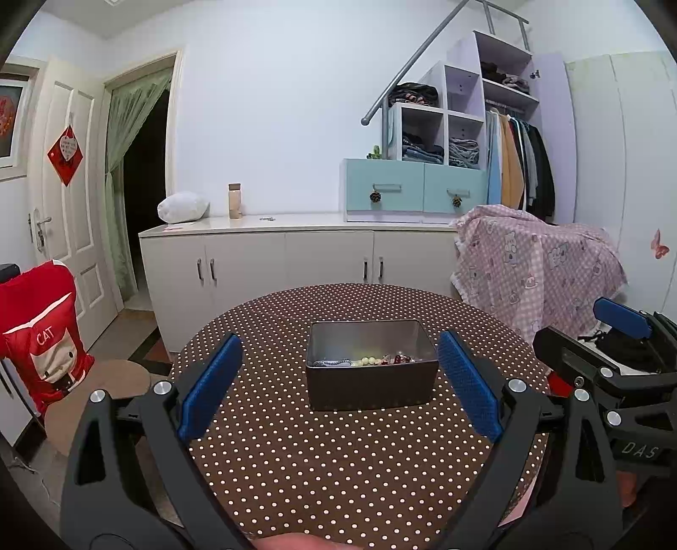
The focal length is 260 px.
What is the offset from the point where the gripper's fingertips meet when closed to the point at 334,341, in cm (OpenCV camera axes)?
(-0.7, 6.9, 20.1)

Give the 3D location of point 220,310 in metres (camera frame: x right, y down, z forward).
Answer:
(-0.571, 0.233, 1.142)

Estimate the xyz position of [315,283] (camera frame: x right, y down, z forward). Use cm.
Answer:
(-11.0, 9.5, 113.5)

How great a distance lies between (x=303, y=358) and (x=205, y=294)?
0.962 meters

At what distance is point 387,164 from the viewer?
1.108 metres

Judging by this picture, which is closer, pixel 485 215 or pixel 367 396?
pixel 367 396

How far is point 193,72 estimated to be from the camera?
1.178 metres

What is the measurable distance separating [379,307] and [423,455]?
33.3cm

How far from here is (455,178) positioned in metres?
1.141

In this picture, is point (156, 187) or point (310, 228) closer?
point (310, 228)

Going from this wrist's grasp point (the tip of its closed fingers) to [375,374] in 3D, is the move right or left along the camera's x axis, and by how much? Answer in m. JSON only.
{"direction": "right", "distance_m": 0.035}

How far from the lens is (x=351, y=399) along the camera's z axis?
252mm

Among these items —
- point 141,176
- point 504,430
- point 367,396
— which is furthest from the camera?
point 141,176

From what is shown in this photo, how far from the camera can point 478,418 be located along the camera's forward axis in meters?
0.067

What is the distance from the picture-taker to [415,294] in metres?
0.571

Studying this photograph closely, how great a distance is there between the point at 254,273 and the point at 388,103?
103.1cm

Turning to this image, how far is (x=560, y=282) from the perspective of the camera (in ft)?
2.333

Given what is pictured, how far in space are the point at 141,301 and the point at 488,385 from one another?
2.584 metres

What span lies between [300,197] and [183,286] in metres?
0.806

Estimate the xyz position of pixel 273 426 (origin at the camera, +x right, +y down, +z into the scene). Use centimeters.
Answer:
(-7.1, 17.4, 23.1)

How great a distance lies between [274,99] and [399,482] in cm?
166.5

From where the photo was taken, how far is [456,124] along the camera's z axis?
1.196 metres

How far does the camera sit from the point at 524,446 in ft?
0.136

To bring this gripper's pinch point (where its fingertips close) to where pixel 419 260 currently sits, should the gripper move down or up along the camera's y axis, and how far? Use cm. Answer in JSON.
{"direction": "up", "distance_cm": 4.2}

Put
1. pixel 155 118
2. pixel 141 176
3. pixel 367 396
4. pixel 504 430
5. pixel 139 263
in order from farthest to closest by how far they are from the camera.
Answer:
pixel 139 263 > pixel 141 176 > pixel 155 118 > pixel 367 396 > pixel 504 430

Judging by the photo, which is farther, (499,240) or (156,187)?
(156,187)

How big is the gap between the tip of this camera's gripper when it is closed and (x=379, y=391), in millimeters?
162
